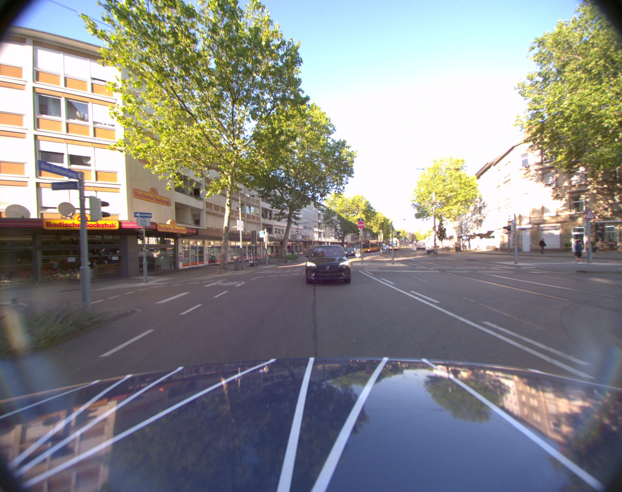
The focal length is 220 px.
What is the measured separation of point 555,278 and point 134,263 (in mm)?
23738

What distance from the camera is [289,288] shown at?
898 cm

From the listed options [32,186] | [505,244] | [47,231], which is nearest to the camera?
[47,231]

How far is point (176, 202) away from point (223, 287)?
13.9 m

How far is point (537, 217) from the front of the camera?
28.7m

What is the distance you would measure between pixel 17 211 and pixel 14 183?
186 centimetres

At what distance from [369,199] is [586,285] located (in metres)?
57.1

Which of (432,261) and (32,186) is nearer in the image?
(32,186)

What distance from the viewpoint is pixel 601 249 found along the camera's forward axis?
25.6m

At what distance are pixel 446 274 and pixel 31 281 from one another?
25518mm

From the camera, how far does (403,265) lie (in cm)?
1737

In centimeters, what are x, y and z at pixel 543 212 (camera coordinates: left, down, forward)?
(-2995, -458, 2832)

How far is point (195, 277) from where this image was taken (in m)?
14.6

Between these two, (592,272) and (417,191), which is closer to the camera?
(592,272)

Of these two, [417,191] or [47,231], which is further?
[417,191]

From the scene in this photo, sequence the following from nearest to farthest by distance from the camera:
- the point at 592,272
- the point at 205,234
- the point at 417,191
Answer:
the point at 592,272
the point at 205,234
the point at 417,191

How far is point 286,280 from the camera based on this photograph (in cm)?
1130

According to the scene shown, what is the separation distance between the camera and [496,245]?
3800cm

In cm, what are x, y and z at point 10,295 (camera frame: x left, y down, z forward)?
(1466, 226, 1061)

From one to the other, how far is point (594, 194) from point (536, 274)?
1069 inches

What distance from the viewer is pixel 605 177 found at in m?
25.6

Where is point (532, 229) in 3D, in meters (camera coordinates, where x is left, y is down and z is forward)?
(-29.31, -2.55, 29.13)

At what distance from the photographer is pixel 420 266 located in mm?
16638
